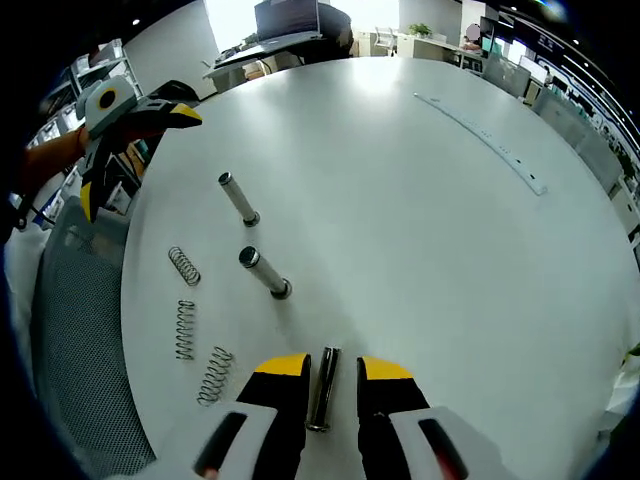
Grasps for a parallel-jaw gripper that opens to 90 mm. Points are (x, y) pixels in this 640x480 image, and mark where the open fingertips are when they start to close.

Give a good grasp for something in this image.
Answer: [[223, 212], [256, 190]]

